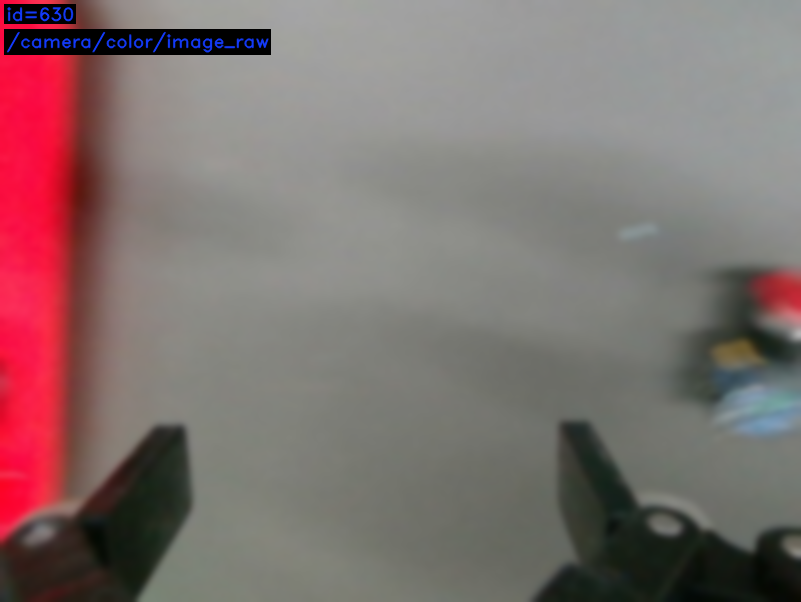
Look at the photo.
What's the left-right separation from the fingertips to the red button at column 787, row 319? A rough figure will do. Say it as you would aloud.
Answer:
right: nineteen centimetres
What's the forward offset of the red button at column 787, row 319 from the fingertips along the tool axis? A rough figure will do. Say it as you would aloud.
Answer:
fourteen centimetres
